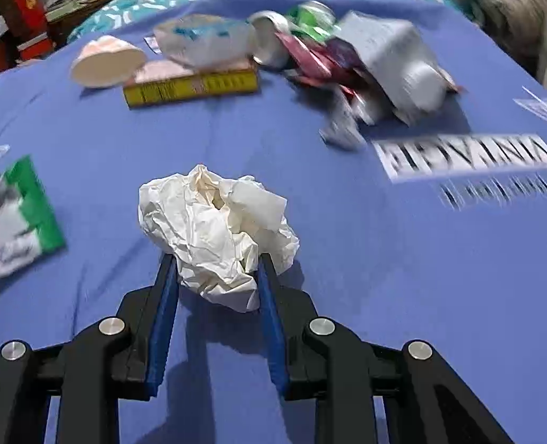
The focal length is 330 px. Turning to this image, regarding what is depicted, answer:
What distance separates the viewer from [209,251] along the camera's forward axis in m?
0.115

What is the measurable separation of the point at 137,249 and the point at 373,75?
0.174 meters

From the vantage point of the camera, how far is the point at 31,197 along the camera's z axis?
158 mm

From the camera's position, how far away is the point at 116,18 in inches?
20.26

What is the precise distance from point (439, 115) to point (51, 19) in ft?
6.704

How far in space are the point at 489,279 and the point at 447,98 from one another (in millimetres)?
178

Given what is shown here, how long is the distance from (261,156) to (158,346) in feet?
0.511

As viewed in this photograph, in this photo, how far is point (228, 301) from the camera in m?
0.113

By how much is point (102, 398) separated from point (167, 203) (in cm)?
8.2

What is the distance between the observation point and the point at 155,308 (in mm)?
83

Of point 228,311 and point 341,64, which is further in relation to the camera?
point 341,64

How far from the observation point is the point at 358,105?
0.204 metres

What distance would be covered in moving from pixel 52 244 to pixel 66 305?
0.139 feet

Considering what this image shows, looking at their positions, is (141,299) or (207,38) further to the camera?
(207,38)

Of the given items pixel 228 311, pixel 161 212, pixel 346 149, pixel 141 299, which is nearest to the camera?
pixel 141 299

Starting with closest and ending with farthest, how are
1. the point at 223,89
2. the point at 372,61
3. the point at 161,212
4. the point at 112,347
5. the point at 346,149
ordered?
1. the point at 112,347
2. the point at 161,212
3. the point at 372,61
4. the point at 346,149
5. the point at 223,89

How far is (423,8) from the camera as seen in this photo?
39.2 centimetres

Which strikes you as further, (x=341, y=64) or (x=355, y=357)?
(x=341, y=64)

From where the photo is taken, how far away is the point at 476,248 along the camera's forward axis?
0.152m

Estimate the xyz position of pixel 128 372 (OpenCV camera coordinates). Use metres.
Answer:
(-0.031, 0.035, 0.063)

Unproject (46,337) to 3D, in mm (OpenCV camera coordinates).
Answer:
(-112, 63, 131)

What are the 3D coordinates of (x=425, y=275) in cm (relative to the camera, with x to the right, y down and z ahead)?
(7.5, 2.7, 14.7)

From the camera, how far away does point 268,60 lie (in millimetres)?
285
